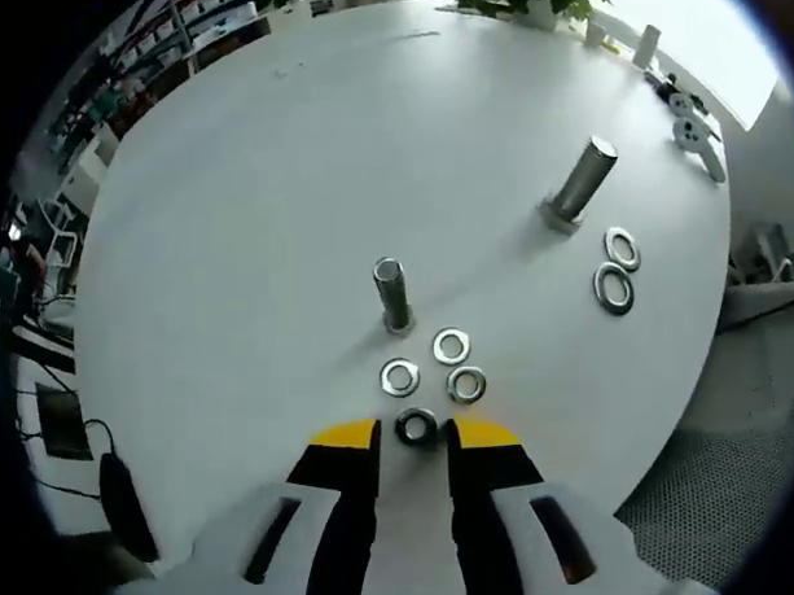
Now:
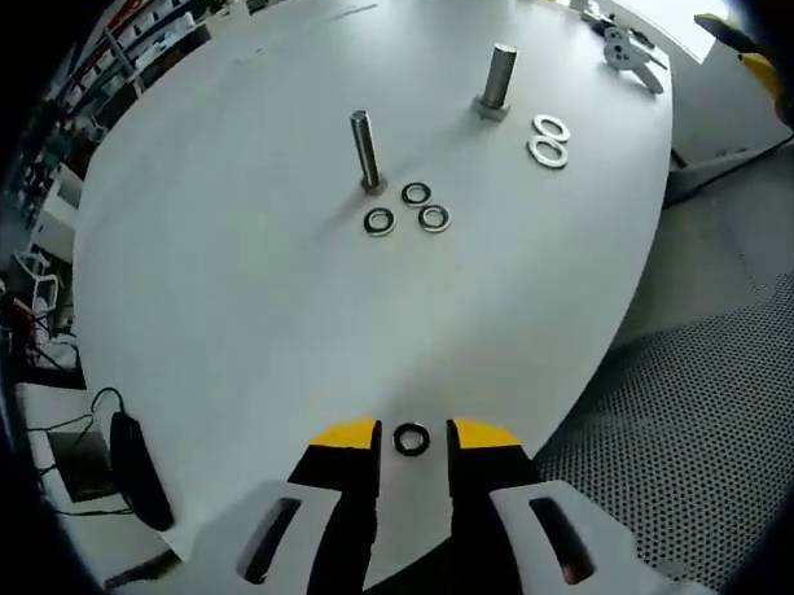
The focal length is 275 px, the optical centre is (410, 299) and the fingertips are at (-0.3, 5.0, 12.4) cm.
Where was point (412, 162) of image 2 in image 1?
[454, 292]
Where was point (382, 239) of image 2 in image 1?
[401, 400]
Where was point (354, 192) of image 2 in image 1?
[375, 328]
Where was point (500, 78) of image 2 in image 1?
[583, 183]
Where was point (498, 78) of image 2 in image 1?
[579, 182]
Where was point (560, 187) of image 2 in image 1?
[620, 336]
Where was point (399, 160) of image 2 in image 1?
[439, 284]
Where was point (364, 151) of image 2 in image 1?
[388, 302]
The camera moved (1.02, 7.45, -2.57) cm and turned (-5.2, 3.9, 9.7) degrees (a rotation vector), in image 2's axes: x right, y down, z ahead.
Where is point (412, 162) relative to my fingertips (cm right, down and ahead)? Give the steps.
In image 1: (454, 292)
Lens distortion: too large to triangulate
Depth ≈ 17.3 cm
Right of the camera ≈ 0.2 cm
Down from the camera ≈ -9.4 cm
Offset = (right, down, depth) - fingertips = (0.2, -9.4, 17.3) - (-0.3, 5.0, 12.4) = (0.5, -14.4, 4.9) cm
Would the fingertips close on that exact spot? no
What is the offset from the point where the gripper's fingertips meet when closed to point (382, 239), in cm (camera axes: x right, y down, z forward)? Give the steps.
In image 1: (401, 400)
Lens distortion: small
With the camera's turn undone = (401, 400) rotated by (5.2, -3.9, -9.7) degrees = (397, 374)
Parallax in y = 374 - 239 = 135 px
Pixels from centre = 374 - 299 = 75 px
Depth = (focal length * move down - pixels from centre * move ahead) / parallax = (275 * 7.45 - 75 * (-2.57)) / 135 = (2048.75 - (-192.75)) / 135 = 2241.5 / 135 = 16.6 cm
Right of the camera = (x - centre x) * depth / focal length = (382 - 410) * 16.6 / 275 = -1.7 cm
Down from the camera = (y - centre y) * depth / focal length = (239 - 299) * 16.6 / 275 = -3.6 cm
Offset = (right, down, depth) - fingertips = (-1.7, -3.6, 16.6) - (-0.3, 5.0, 12.4) = (-1.4, -8.6, 4.2) cm
Would the fingertips close on that exact spot? no
